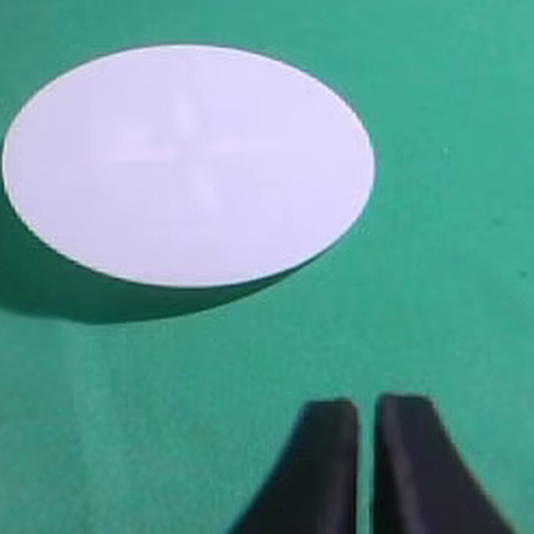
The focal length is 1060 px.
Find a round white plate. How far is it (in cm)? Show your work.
Pixel: (189, 168)
Edges: (3, 166), (374, 166)
Size in the image = 374 - 3 = 371 px
Real size ≈ 11.7 cm
Distance from the camera = focal length * real size / size in the image = 1060 * 11.7 / 371 = 33.4 cm
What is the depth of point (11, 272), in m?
0.317
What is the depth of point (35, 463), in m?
0.266
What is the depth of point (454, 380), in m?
0.281
